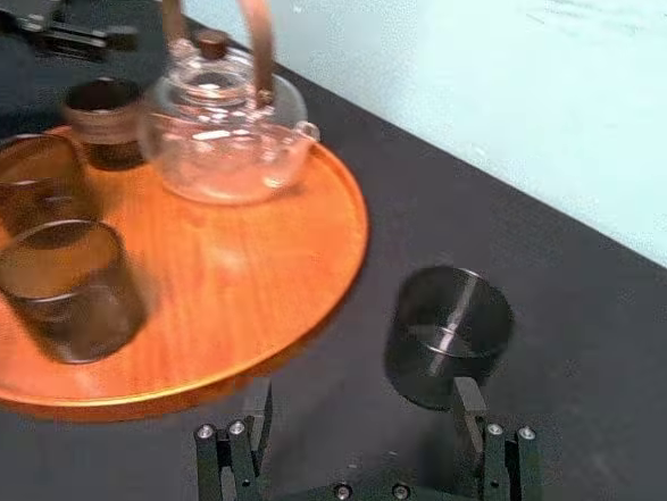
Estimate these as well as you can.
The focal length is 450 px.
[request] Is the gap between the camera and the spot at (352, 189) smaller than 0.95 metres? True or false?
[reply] True.
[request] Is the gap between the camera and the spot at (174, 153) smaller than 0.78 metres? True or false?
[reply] True.
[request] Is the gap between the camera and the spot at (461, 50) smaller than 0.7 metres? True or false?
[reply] True.
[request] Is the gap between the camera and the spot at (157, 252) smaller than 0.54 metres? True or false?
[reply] True.
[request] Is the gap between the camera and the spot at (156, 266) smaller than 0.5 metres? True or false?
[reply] True.
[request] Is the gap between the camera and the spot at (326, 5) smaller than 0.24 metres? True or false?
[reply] False.
